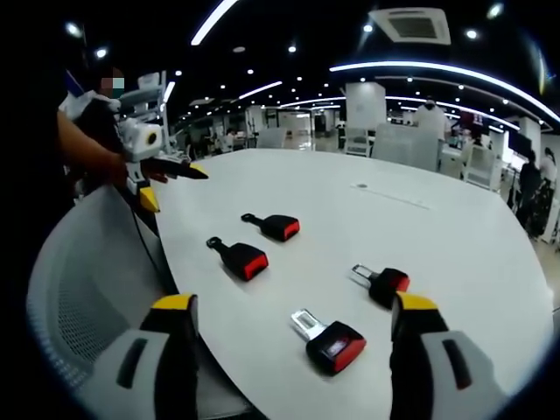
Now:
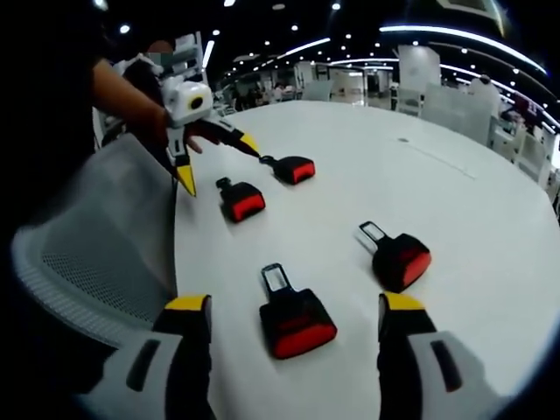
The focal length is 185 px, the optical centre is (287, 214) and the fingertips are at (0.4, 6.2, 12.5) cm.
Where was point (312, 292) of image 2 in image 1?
[340, 322]
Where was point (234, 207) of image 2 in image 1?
[245, 269]
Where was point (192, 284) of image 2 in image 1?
[227, 342]
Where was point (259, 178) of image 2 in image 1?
[248, 236]
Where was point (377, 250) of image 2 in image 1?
[371, 284]
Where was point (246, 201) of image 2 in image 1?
[253, 262]
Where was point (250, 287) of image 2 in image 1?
[284, 333]
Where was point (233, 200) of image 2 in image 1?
[241, 262]
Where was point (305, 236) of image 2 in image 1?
[311, 284]
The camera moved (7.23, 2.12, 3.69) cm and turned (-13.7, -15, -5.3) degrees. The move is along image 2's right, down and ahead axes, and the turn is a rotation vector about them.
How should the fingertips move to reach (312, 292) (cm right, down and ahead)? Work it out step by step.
Match in image 1: (340, 322)
Lens distortion: too large to triangulate
Estimated depth ≈ 13.3 cm
Right of the camera ≈ 2.0 cm
Down from the camera ≈ 6.1 cm
Offset = (right, down, depth) − fingertips = (2.0, 6.1, 13.3) − (0.4, 6.2, 12.5) = (1.6, -0.1, 0.8) cm
Between the fingers? maybe
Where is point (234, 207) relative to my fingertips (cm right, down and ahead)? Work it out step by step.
Match in image 1: (245, 269)
Lens distortion: small
Corrected for the turn = (245, 269) rotated by (13.7, 15, 5.3) degrees = (292, 221)
Disparity in x = 292 − 234 = 58 px
Pixels from centre = 292 − 287 = 5 px
Depth = (focal length × move right − pixels from centre × move ahead) / disparity = (185 × 7.23 − 5 × 3.69) / 58 = (1337.55 − 18.45) / 58 = 1319.1 / 58 = 22.7 cm
Right of the camera ≈ -6.7 cm
Down from the camera ≈ -0.8 cm
Offset = (right, down, depth) − fingertips = (-6.7, -0.8, 22.7) − (0.4, 6.2, 12.5) = (-7.1, -7.0, 10.2) cm
Between the fingers? no
